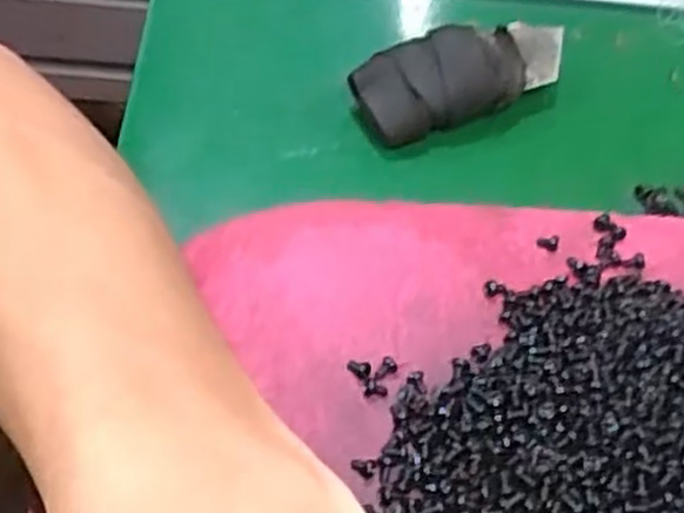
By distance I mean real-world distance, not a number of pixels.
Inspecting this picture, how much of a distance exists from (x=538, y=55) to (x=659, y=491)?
149 mm

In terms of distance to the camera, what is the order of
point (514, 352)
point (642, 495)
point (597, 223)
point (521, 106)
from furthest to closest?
point (521, 106), point (597, 223), point (514, 352), point (642, 495)

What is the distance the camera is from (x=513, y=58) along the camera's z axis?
0.977 feet

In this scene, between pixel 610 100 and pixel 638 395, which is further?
pixel 610 100

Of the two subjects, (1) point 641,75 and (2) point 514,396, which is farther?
(1) point 641,75

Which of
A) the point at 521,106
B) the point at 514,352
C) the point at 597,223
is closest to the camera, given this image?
the point at 514,352

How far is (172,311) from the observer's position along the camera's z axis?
7.56 inches

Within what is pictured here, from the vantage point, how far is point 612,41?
32.6 centimetres

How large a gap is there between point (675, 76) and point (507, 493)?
0.570 ft

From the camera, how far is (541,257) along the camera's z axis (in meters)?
0.268

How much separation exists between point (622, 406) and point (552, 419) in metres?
0.018

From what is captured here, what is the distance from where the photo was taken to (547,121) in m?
0.307

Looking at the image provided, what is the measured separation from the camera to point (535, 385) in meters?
0.236

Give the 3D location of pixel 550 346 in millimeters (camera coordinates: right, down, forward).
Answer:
(57, 25, 245)

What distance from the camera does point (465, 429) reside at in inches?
9.10

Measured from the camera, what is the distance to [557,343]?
9.68 inches

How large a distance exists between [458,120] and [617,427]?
12.2 centimetres

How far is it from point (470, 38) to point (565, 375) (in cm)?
11.9

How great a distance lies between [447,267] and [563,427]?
0.060m

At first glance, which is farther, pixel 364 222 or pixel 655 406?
pixel 364 222

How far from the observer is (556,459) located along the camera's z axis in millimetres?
224

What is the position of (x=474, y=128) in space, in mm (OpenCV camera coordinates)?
(44, -42, 304)

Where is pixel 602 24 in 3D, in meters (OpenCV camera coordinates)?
(0.095, -0.084, 0.331)
